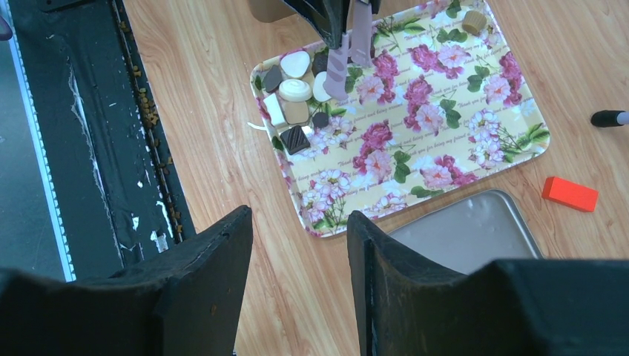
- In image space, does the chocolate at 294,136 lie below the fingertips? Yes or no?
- no
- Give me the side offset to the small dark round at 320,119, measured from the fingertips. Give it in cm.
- right by 1.5 centimeters
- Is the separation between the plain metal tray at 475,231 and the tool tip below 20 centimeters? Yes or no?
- no
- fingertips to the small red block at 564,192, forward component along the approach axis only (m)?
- 0.129 meters
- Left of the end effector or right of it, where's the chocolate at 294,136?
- left
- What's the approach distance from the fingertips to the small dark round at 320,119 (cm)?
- 20.1 centimeters
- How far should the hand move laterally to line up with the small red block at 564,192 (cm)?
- right by 28.6 centimeters
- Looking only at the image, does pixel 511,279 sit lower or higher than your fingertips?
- lower
